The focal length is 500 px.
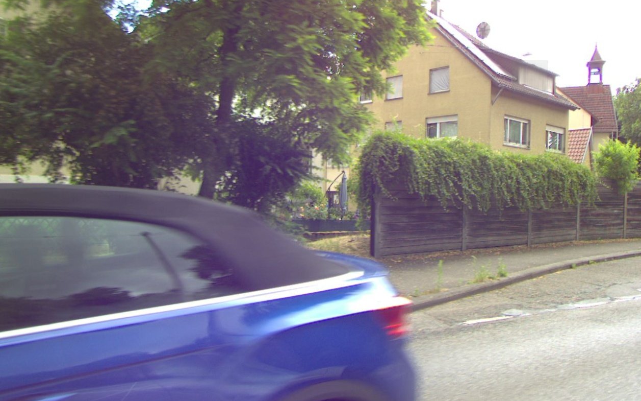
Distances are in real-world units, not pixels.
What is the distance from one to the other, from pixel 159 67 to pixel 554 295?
668cm

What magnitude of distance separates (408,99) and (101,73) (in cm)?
2411

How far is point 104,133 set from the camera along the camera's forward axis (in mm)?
5619

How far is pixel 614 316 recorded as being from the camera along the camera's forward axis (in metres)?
6.82

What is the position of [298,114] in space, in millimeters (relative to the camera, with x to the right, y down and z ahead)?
(-439, -1573, 9500)

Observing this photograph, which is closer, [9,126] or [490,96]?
[9,126]

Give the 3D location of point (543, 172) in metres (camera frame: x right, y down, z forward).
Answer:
(6.21, -0.74, 14.33)

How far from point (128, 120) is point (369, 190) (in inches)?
233

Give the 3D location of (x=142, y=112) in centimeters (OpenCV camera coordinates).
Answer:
(-226, -107, 624)

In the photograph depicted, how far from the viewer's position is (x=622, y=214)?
18.3 meters

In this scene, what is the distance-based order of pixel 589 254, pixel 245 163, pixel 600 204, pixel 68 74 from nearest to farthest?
pixel 68 74
pixel 245 163
pixel 589 254
pixel 600 204

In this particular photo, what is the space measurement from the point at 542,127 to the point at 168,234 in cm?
3128

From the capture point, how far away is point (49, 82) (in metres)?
5.72

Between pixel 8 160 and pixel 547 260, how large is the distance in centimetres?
1003

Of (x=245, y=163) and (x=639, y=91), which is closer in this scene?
(x=245, y=163)

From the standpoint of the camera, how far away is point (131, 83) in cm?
608

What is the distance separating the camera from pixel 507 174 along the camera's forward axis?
516 inches

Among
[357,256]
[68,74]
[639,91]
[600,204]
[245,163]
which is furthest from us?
[639,91]

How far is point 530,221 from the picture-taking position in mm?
14694

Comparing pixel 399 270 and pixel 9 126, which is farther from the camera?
pixel 9 126

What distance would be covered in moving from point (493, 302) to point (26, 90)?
260 inches

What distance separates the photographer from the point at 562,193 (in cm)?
1507

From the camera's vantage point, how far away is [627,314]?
6.90m
